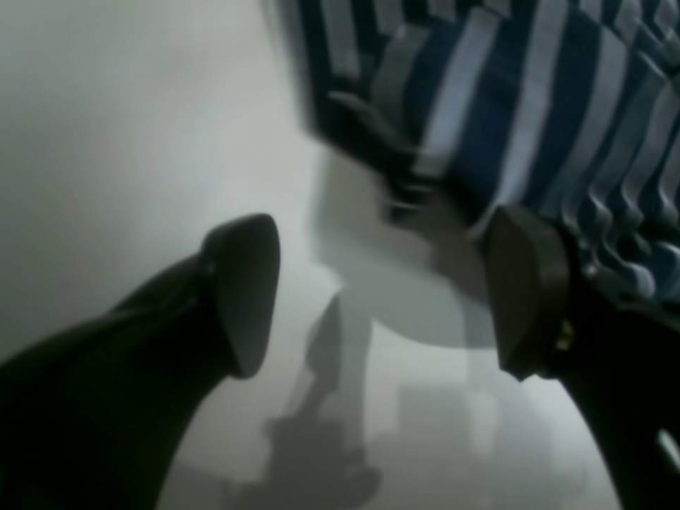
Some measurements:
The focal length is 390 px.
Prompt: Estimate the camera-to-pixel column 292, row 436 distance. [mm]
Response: 179

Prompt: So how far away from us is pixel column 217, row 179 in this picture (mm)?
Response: 184

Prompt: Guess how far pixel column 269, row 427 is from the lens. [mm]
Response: 180

